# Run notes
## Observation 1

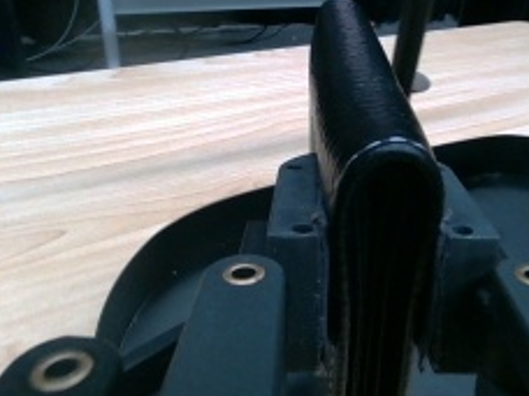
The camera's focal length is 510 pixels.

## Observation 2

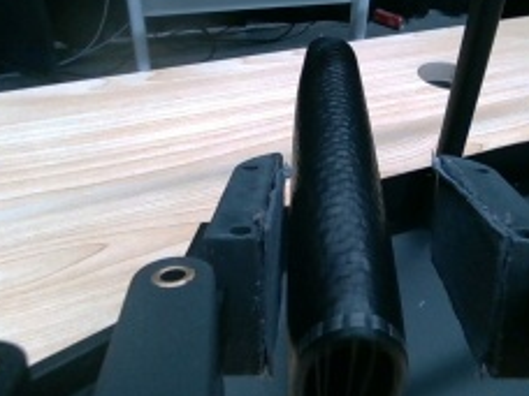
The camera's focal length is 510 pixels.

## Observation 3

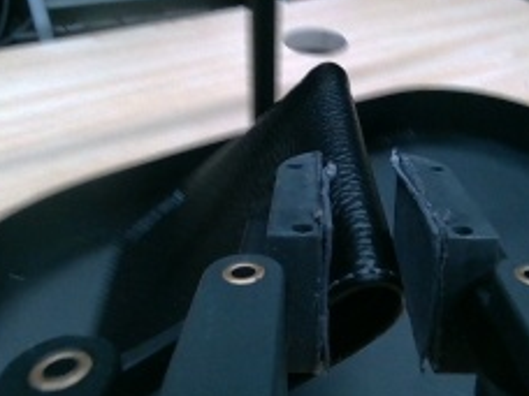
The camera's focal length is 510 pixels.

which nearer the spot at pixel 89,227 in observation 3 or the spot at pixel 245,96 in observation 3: The spot at pixel 89,227 in observation 3.
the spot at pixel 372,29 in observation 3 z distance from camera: 40.6 cm.
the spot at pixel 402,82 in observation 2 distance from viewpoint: 37.9 cm.
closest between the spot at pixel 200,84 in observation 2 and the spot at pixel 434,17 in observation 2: The spot at pixel 200,84 in observation 2.
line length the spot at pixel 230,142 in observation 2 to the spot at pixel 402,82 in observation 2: 15.3 cm.
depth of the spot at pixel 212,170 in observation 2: 29.2 cm.
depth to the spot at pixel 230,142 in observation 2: 31.4 cm.
